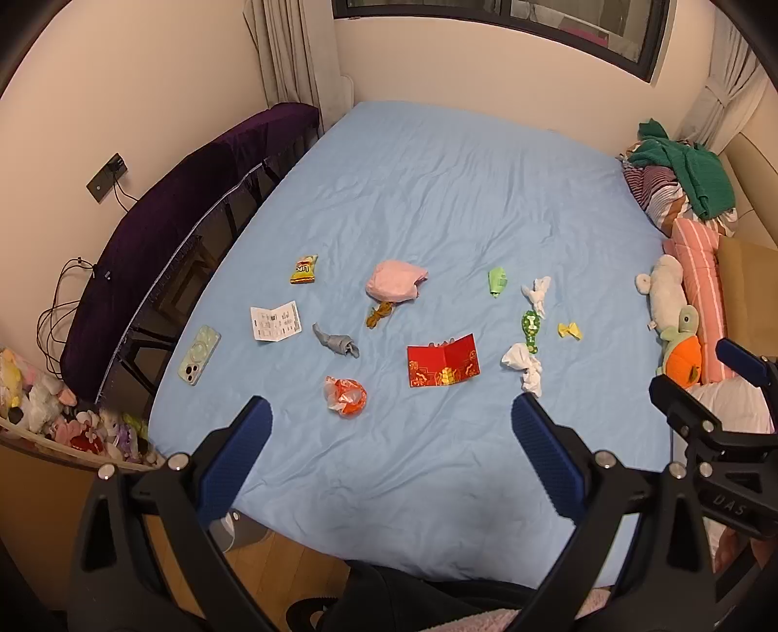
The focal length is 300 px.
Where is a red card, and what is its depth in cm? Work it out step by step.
Pixel: (444, 361)
Edge pixels: (408, 369), (477, 356)
Size in pixels = sqrt((477 - 408)**2 + (369 - 356)**2) = 70 px
Actual size ~ 14.6 cm
Distance from the camera = focal length * actual size / size in pixels = 300 * 14.6 / 70 = 62.6 cm
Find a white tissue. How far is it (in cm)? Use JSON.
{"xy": [524, 363], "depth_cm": 59.8}
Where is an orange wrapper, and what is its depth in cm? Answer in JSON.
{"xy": [345, 395], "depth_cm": 57.2}
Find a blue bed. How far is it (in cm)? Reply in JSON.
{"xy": [438, 204], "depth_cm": 84.5}
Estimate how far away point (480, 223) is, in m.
0.803
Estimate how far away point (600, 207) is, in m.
0.844
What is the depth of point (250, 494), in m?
0.505
